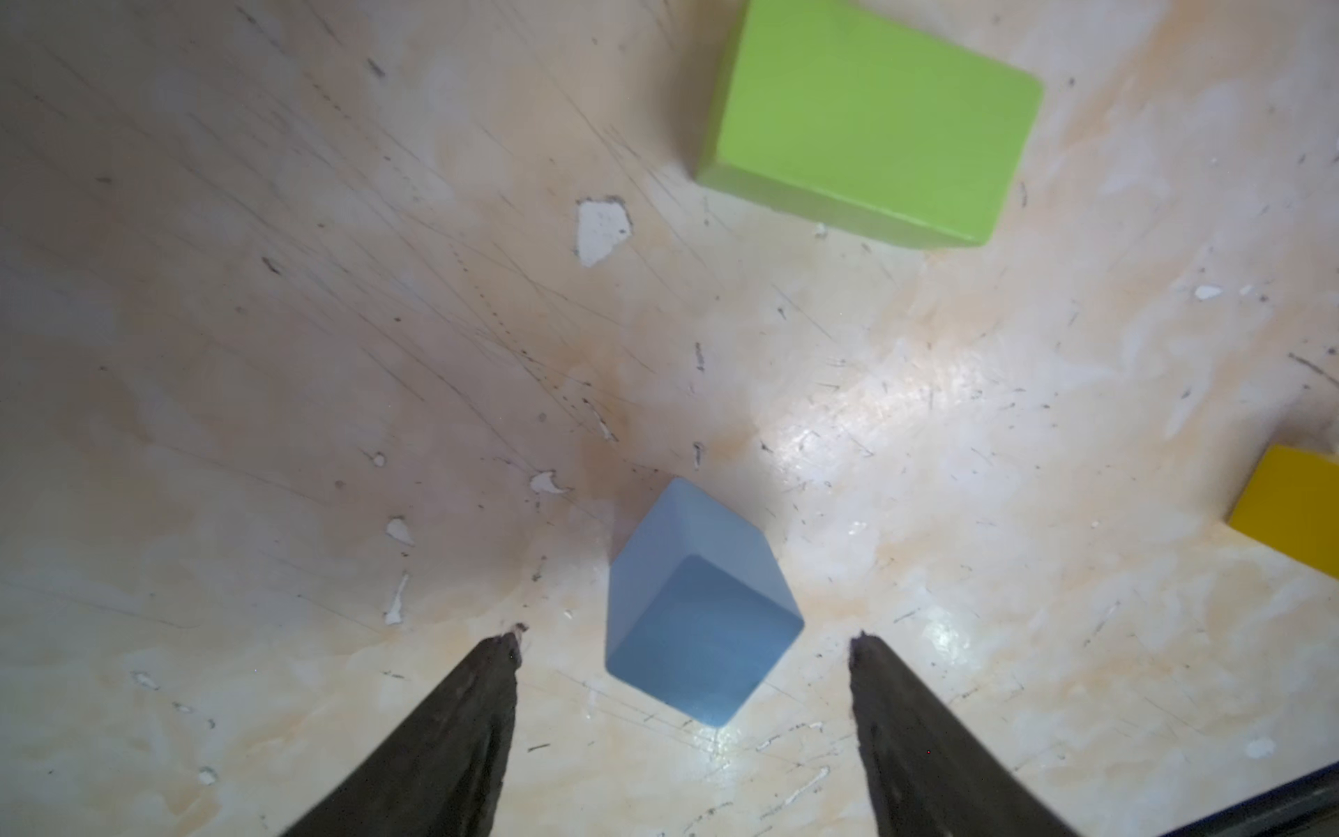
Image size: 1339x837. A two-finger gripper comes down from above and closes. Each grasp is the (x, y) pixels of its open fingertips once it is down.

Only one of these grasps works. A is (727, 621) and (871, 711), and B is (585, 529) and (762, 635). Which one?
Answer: B

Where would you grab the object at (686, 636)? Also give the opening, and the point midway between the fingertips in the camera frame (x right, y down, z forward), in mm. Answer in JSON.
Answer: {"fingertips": [[501, 566], [848, 596]], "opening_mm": 85, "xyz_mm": [3, 41, 112]}

